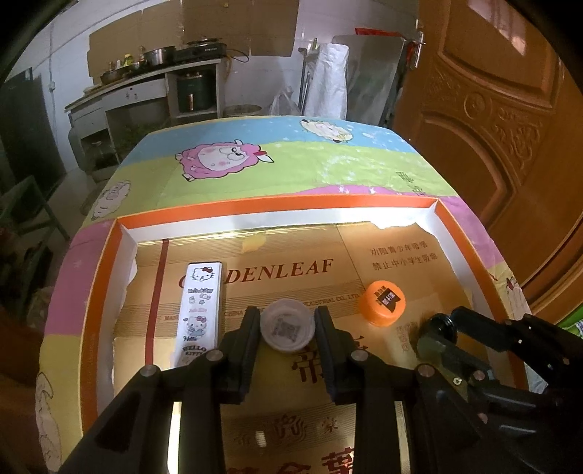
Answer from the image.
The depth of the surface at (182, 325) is 11.1 centimeters.
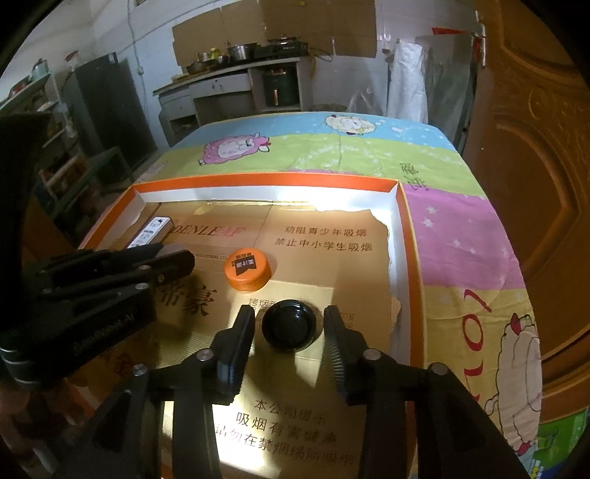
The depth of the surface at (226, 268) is 14.6 centimeters.
